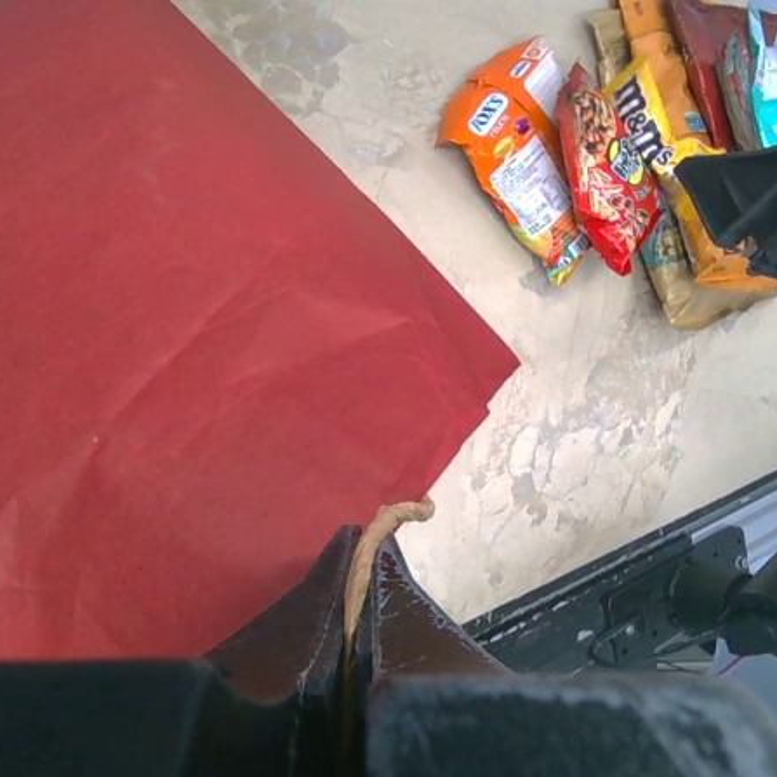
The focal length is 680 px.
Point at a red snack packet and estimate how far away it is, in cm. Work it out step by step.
Position in the image: (614, 195)
Opposite edges: (560, 93), (640, 244)
Size in the image = √((640 − 560)² + (244 − 93)²) = 171 px
Physical size ≈ 12.8 cm
Depth = focal length × physical size ÷ size in the image = 680 × 12.8 ÷ 171 = 50.9 cm
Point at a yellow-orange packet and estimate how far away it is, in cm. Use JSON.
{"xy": [494, 117], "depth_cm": 48.4}
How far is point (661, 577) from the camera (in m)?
0.621
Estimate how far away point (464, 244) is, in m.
0.515
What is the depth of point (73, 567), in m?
0.185
